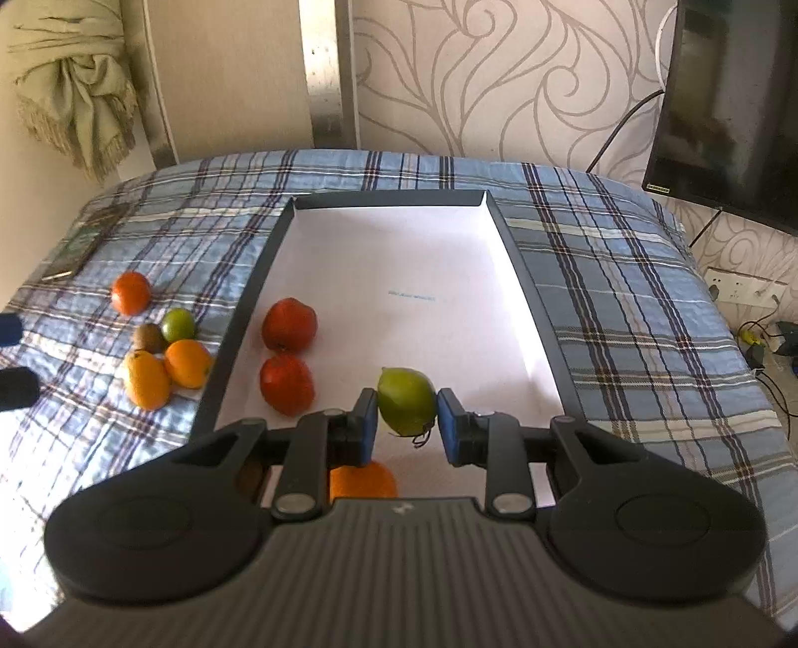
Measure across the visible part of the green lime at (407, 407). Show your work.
Real size ≈ 2.6 cm
Endpoints: (407, 368), (407, 436)
Apparent size = 436 - 368 = 68 px
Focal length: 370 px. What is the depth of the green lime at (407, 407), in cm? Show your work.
Depth = focal length * real size / apparent size = 370 * 2.6 / 68 = 14.1 cm
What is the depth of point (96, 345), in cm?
23.0
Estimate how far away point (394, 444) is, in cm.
17.9
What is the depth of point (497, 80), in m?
0.457
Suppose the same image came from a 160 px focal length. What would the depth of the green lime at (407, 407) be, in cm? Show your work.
Depth = focal length * real size / apparent size = 160 * 2.6 / 68 = 6.1 cm
